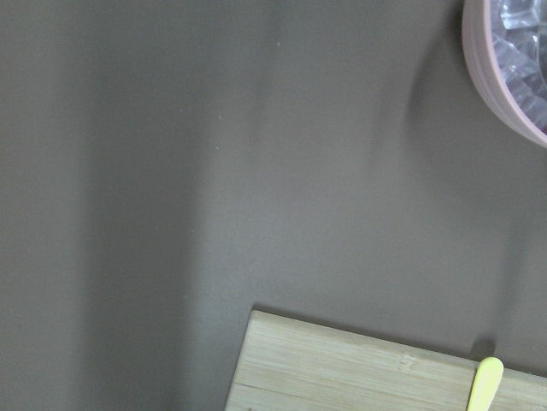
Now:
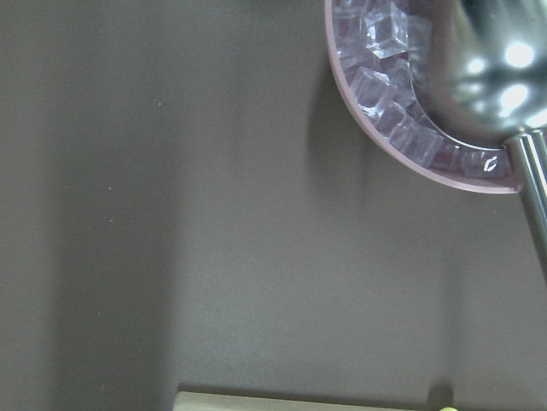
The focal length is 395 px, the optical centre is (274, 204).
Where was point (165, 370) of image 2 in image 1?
[245, 289]
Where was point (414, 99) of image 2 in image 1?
[533, 72]
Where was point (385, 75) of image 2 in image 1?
[512, 45]
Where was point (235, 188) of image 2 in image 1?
[335, 134]
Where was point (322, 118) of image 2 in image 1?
[427, 79]
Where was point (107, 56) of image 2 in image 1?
out of view
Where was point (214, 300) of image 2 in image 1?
[299, 233]
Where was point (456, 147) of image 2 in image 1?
out of view
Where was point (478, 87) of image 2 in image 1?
out of view
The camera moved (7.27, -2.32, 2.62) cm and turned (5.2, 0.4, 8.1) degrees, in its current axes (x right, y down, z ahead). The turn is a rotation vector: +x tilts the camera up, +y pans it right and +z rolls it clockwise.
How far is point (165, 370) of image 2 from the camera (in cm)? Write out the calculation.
Match in image 1: (245, 289)
Lens distortion: small
Corrected for the turn = (245, 289) rotated by (-5.2, -0.4, -8.1) degrees = (257, 331)
Shift in x = 257 − 165 = 92 px
Pixels from centre = 257 − 274 = -17 px
Depth = (focal length × move right − pixels from centre × move ahead) / shift = (395 × 7.27 − (-17) × 2.62) / 92 = (2871.65 − (-44.54)) / 92 = 2916.19 / 92 = 31.7 cm
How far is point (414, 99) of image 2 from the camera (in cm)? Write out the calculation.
Match in image 1: (533, 72)
Lens distortion: small
Corrected for the turn = (533, 72) rotated by (-5.2, -0.4, -8.1) degrees = (504, 78)
Shift in x = 504 − 414 = 90 px
Pixels from centre = 504 − 274 = 230 px
Depth = (focal length × move right − pixels from centre × move ahead) / shift = (395 × 7.27 − 230 × 2.62) / 90 = (2871.65 − 602.6) / 90 = 2269.05 / 90 = 25.2 cm
